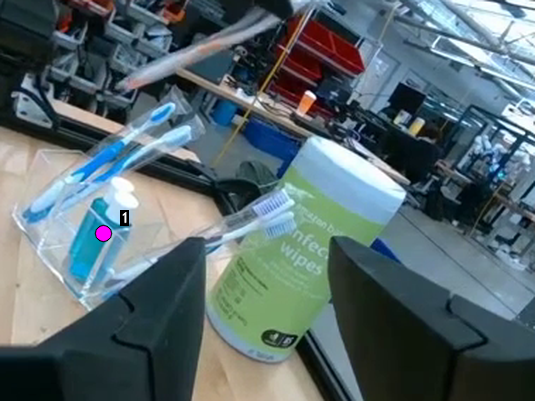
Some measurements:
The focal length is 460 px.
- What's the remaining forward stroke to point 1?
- 10.2 inches
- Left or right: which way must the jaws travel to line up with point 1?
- left
